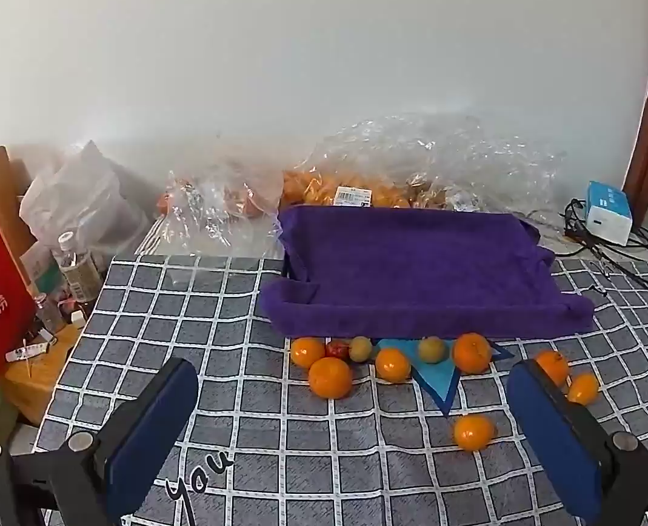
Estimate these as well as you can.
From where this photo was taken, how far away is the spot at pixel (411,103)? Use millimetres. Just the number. 585
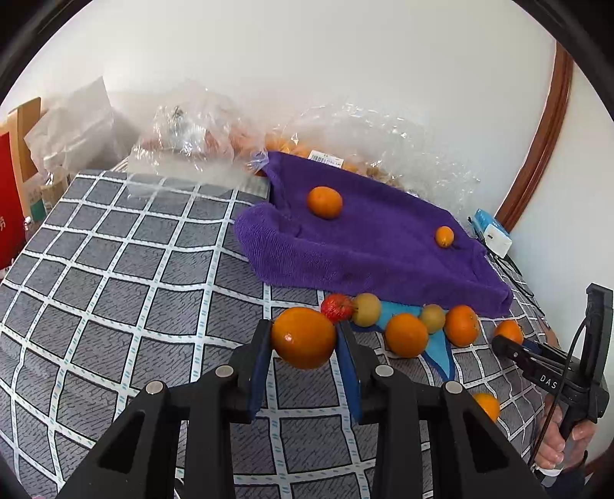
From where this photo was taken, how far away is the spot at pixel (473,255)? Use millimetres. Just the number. 300
